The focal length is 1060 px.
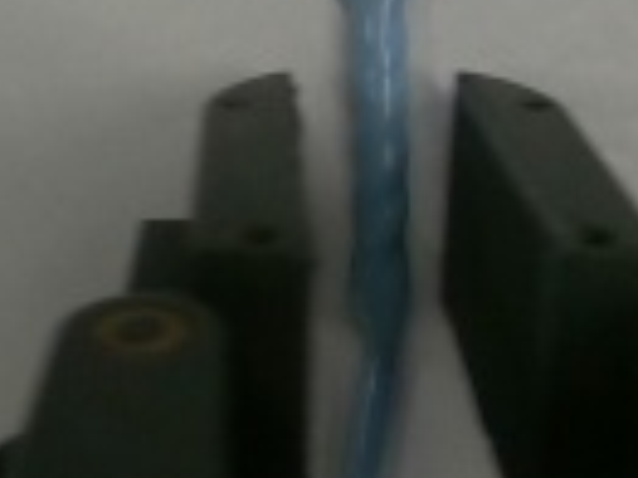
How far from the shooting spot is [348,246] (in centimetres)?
11.5

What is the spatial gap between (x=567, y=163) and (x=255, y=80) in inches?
1.58

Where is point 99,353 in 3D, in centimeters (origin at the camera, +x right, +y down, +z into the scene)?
(-1.4, 0.7, 6.6)

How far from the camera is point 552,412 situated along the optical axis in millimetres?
77

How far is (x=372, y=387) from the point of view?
0.380ft

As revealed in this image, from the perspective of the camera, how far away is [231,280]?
0.232ft

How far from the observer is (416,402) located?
0.117m

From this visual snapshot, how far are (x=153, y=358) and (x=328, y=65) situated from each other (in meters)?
0.056

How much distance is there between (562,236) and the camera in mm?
73

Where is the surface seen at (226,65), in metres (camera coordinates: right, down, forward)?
(-0.010, -0.019, 0.114)

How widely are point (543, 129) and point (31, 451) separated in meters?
0.048

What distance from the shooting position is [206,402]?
2.48 inches

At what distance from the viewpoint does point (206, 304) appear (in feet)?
0.234

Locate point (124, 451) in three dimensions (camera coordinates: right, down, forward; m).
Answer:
(-0.011, 0.011, 0.059)

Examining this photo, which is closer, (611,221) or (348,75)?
(611,221)

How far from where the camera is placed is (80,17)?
11.3 centimetres

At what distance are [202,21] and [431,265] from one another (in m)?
0.036

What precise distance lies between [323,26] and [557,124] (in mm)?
35

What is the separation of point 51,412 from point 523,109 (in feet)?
0.156
